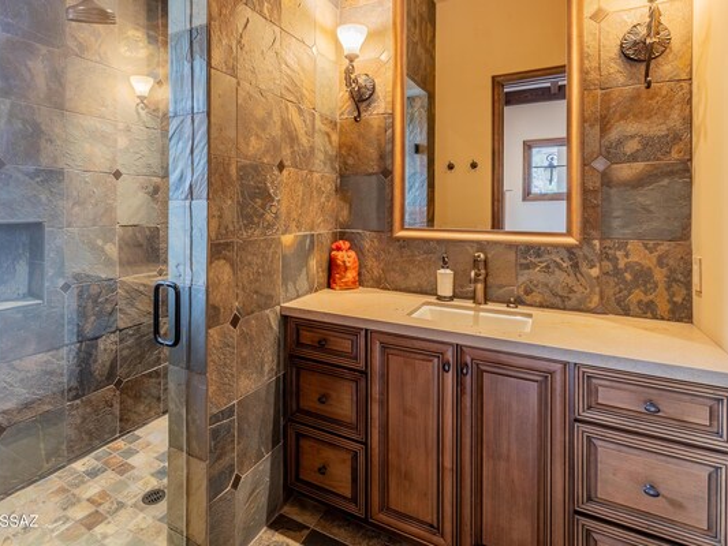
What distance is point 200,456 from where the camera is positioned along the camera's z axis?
1.51 meters

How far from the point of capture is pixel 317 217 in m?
2.12

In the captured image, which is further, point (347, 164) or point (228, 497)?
point (347, 164)

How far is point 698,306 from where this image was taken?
1.55 m

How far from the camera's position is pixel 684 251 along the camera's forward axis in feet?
5.27

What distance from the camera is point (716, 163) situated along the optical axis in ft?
4.41

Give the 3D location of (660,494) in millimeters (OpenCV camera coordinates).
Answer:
(860, 644, 1214)

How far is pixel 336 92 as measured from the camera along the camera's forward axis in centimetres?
224

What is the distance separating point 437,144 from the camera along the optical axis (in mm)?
2063

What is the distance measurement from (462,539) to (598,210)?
1.39 metres

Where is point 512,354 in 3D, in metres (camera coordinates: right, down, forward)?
(0.50, 0.27, 1.41)

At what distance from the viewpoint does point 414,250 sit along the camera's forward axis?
2.14 metres

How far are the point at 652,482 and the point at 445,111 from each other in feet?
5.51

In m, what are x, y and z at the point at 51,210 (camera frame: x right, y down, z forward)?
(-1.54, -0.31, 2.06)

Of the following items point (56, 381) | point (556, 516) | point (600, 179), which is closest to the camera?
point (556, 516)

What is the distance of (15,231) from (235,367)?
1296 mm

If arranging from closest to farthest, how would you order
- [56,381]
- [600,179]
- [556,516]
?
1. [556,516]
2. [600,179]
3. [56,381]

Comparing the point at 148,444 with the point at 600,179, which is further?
the point at 148,444

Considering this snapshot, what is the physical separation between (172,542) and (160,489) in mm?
502

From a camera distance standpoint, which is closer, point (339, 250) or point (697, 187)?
point (697, 187)

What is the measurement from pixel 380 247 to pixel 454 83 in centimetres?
87

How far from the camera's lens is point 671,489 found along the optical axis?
47.2 inches

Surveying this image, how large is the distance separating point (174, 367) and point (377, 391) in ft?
2.55
